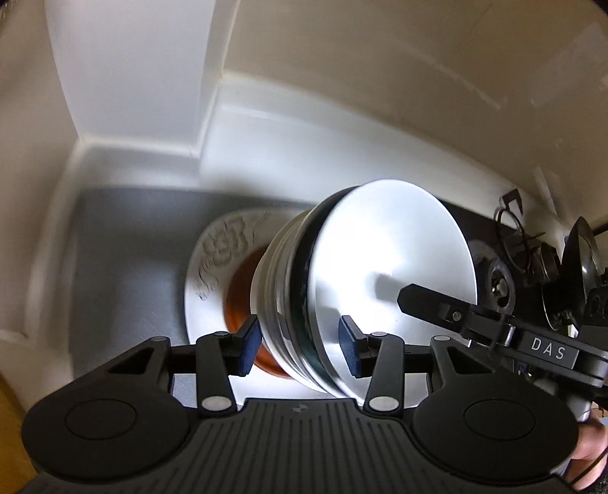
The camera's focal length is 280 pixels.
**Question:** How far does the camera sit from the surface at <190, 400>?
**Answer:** 23.5 cm

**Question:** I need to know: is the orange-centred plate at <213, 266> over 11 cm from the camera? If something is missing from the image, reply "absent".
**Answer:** yep

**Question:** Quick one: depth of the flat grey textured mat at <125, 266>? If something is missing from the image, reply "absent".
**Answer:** 25.0 cm

